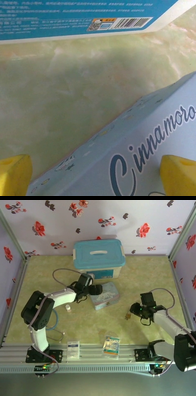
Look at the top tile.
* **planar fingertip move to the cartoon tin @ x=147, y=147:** 3.1cm to the right; 0.2cm up
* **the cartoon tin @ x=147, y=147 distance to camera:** 9.6cm
